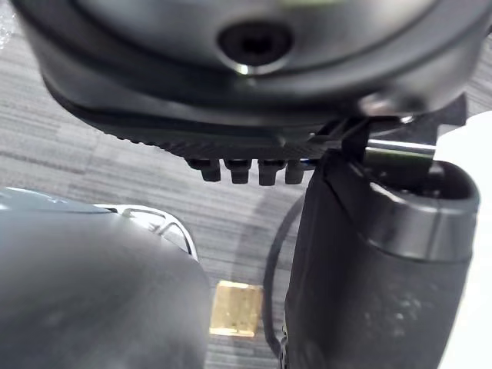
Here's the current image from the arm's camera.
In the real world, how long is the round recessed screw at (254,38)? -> Approx. 0.013 m.
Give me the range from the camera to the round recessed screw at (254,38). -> Approx. 0.040 m.
